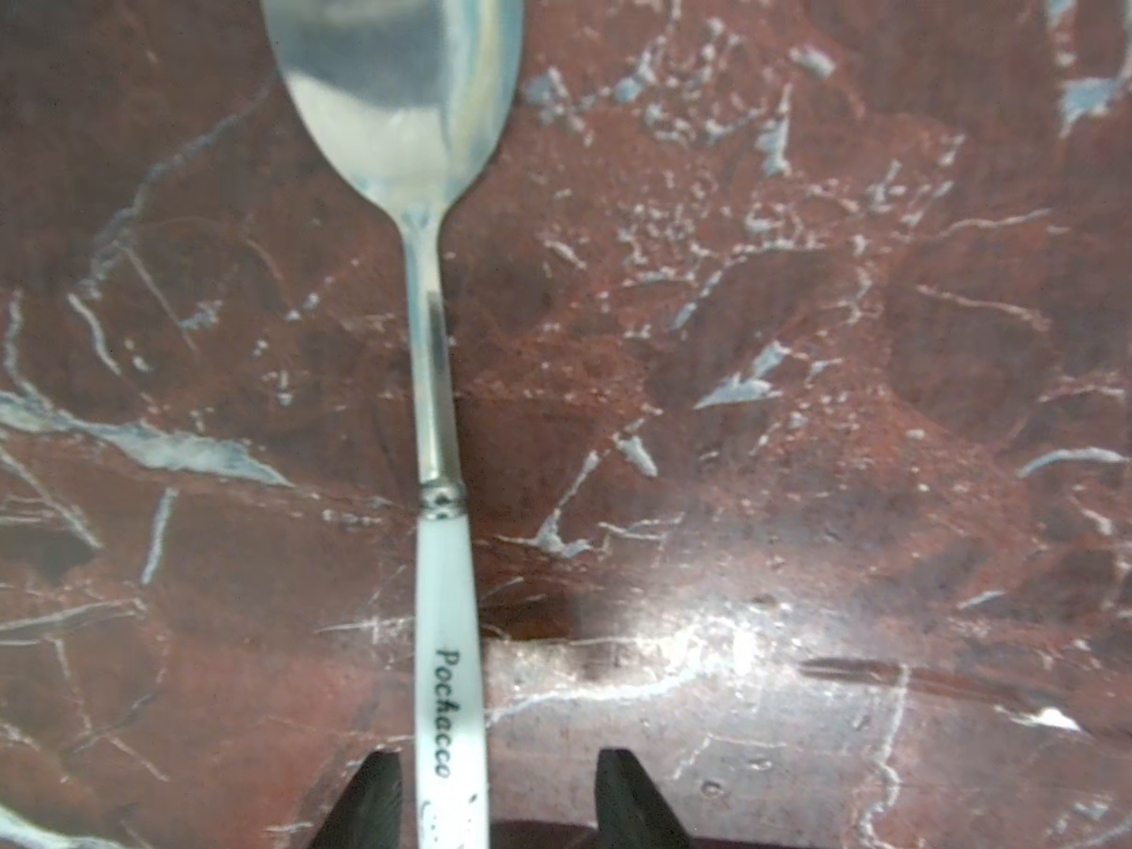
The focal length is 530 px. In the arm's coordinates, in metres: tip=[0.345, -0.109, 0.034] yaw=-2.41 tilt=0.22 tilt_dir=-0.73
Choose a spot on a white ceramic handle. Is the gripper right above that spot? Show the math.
White ceramic handle: at (448, 613)
Going straight down, the gripper lands at: (499, 697)
Offset right in the image ≈ -0.009 m
Offset up in the image ≈ 0.024 m
Image right, in the arm's axes = (cos(yaw), sin(yaw)) = (cos(-2.41), sin(-2.41)) = (-0.744, -0.668)
Image up, in the arm's axes = (-sin(yaw), cos(yaw)) = (0.668, -0.744)
Move = offset right × image right + offset up × image up = -0.009 × (-0.744, -0.668) + 0.024 × (0.668, -0.744) = (0.023, -0.012) m
New position = tip + move = (0.345, -0.109) + (0.023, -0.012) = (0.368, -0.121) m
Distance to move = √(0.023² + (-0.012)²) = 0.026 m
Lined up (within 0.02 m)? 0.026 ≥ 0.02, so no
